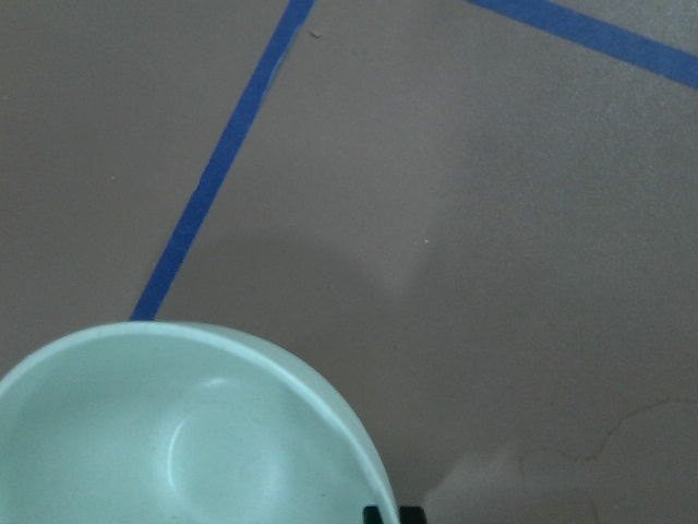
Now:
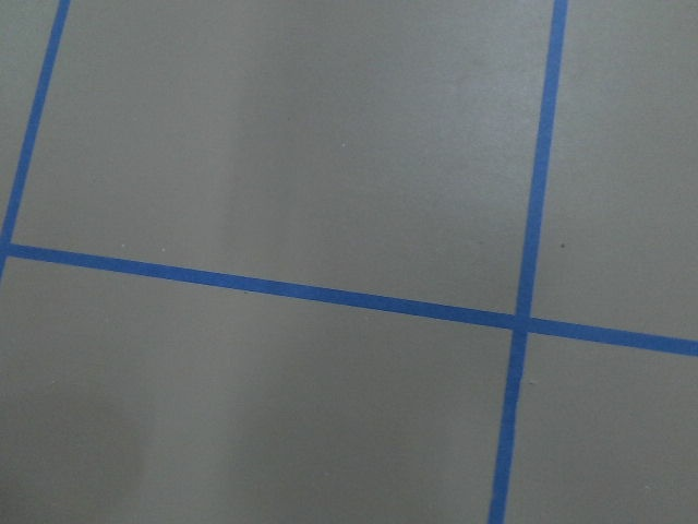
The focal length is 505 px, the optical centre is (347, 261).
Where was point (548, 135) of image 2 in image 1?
out of view
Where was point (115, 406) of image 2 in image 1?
out of view
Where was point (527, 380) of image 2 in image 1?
[305, 24]
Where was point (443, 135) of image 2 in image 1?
out of view
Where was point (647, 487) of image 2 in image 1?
[420, 236]
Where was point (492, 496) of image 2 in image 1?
[192, 181]
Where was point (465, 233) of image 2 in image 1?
out of view
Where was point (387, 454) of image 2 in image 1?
[81, 86]
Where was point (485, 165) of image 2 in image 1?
out of view
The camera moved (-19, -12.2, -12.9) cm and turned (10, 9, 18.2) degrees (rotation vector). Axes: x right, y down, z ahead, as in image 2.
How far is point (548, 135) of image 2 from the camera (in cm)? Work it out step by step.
In image 1: out of view, so can't triangulate
Depth ≈ 35.8 cm
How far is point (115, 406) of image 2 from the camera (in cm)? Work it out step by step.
In image 1: out of view, so can't triangulate
Depth ≈ 36.0 cm
